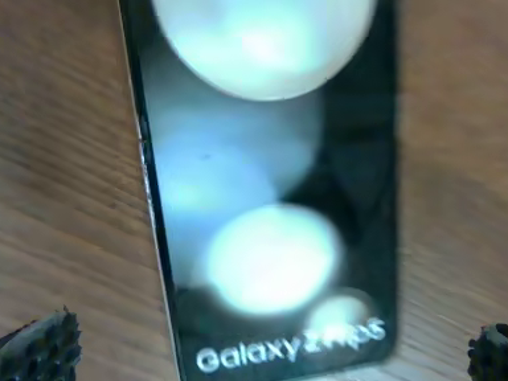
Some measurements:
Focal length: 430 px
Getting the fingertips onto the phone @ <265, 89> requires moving 0.4 centimeters left, 4.7 centimeters up and 3.9 centimeters forward.
